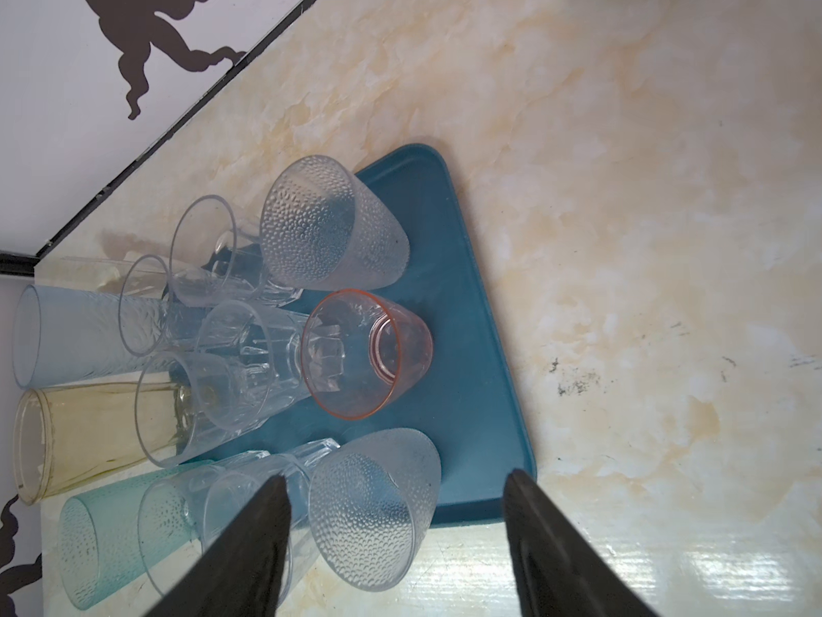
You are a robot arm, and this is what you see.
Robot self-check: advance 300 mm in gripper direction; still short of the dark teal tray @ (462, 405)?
no
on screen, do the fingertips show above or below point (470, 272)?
below
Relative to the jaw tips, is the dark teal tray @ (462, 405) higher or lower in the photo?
higher
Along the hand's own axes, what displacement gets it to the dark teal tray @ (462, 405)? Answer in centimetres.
right by 4.7 cm, down by 9.6 cm, forward by 13.7 cm
